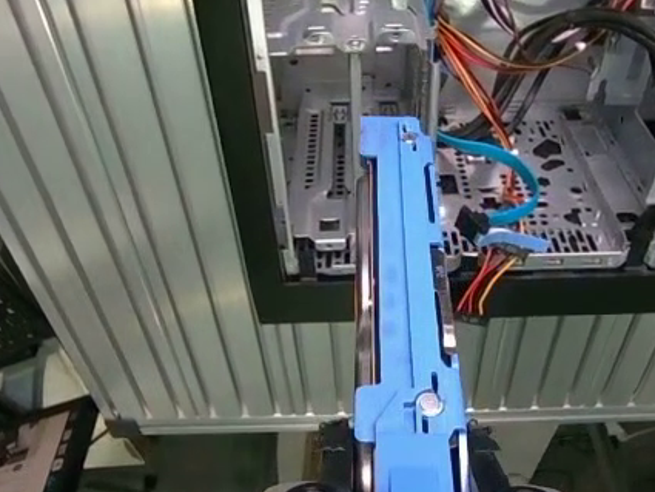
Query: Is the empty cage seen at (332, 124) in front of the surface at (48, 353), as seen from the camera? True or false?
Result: true
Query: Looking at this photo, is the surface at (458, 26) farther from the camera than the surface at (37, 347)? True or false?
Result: false
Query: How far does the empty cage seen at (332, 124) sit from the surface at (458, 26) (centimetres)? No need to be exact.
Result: 11 centimetres
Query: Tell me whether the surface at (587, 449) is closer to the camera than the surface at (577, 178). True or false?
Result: false
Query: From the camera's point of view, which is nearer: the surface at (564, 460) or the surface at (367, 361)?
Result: the surface at (367, 361)
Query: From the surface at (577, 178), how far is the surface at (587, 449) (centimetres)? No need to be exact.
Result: 232 centimetres
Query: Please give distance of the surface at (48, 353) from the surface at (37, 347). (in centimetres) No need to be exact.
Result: 5 centimetres
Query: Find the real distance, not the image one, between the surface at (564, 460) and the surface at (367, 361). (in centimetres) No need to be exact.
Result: 263 centimetres
